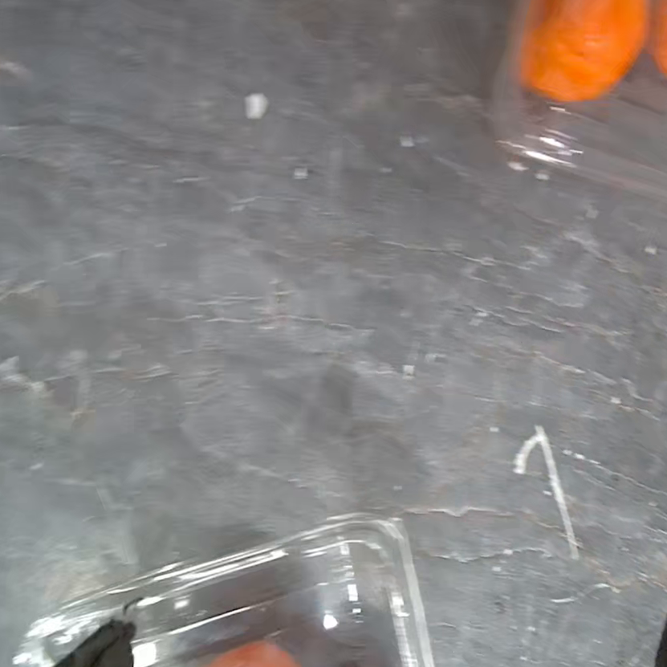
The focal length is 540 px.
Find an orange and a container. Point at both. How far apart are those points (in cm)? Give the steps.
Orange: at (583, 42), depth ≈ 22.7 cm
Container: at (320, 593), depth ≈ 25.4 cm
Gap in the image plane ≈ 25.5 cm
Depth gap = 25.4 - 22.7 = 2.7 cm
Total distance = sqrt(gap in the image plane^2 + depth gap^2) = sqrt(25.5^2 + 2.7^2) = 25.6 cm
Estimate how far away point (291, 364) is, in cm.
24.9
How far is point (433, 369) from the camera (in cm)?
26.4
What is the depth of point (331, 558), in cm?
25.4
